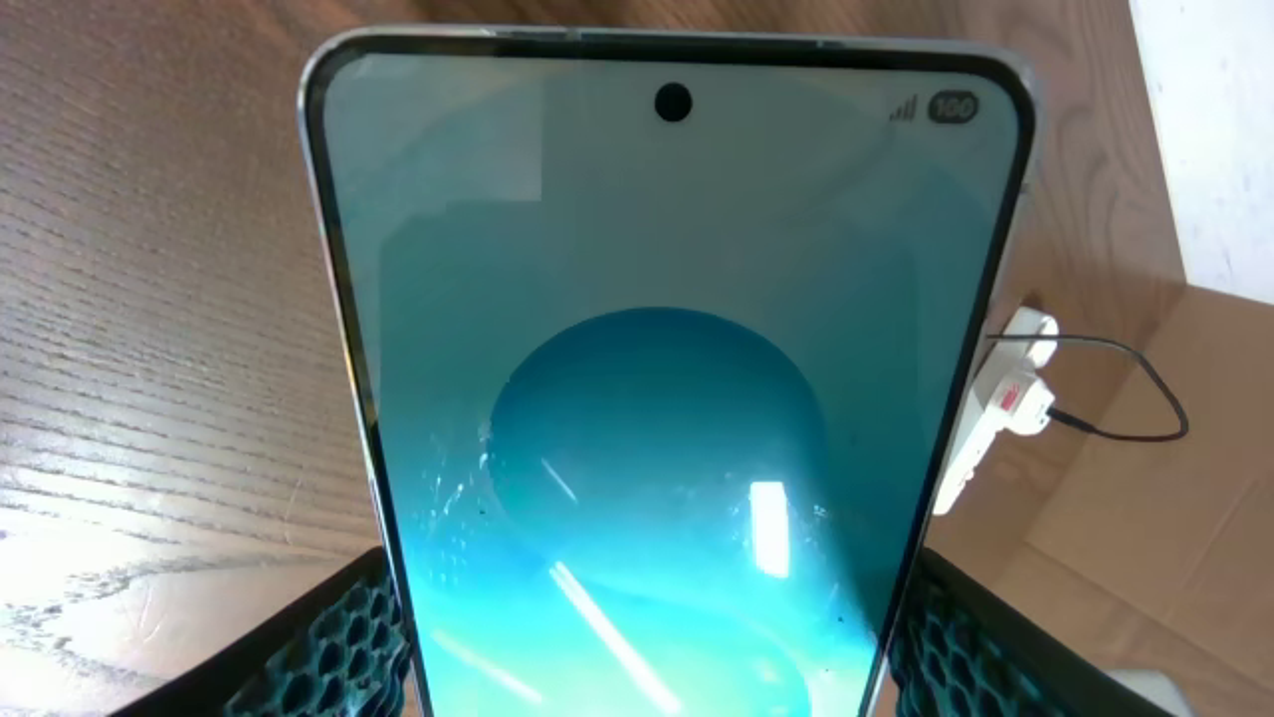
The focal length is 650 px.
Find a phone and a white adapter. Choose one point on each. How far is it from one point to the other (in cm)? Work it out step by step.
Phone: at (665, 228), depth ≈ 6.8 cm
White adapter: at (1006, 401), depth ≈ 55.1 cm
Difference across the image ≈ 31.3 cm
Depth difference = 55.1 − 6.8 = 48.3 cm
Total distance = √(difference across the image² + depth difference²) = √(31.3² + 48.3²) = 57.6 cm
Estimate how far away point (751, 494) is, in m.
0.082
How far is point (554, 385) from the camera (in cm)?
7.6
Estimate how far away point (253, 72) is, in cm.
19.5
